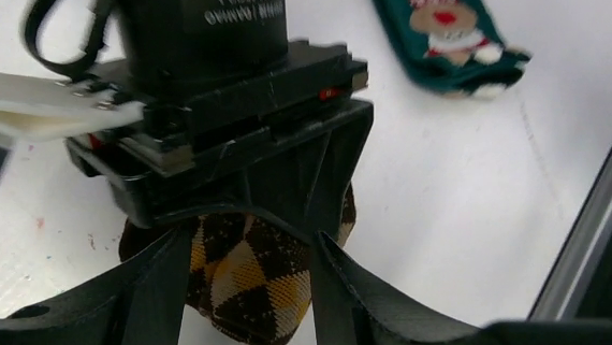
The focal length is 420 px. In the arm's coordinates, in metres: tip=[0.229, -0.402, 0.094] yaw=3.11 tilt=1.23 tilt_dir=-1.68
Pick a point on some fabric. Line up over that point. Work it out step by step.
Fabric: pixel (451, 48)
Spot straight below the gripper: (233, 257)
Offset right in the image ≈ 0.150 m
Offset up in the image ≈ 0.158 m
Image right, in the arm's axes = (cos(yaw), sin(yaw)) = (cos(3.11), sin(3.11)) = (-1.000, 0.032)
Image up, in the arm's axes = (-sin(yaw), cos(yaw)) = (-0.032, -1.000)
Move = offset right × image right + offset up × image up = 0.150 × (-1.000, 0.032) + 0.158 × (-0.032, -1.000) = (-0.155, -0.153) m
Goal = tip + move = (0.229, -0.402) + (-0.155, -0.153) = (0.074, -0.555) m
Length of the move = √((-0.155)² + (-0.153)²) = 0.218 m
Already lined up (within 0.02 m)? 0.218 ≥ 0.02, so no
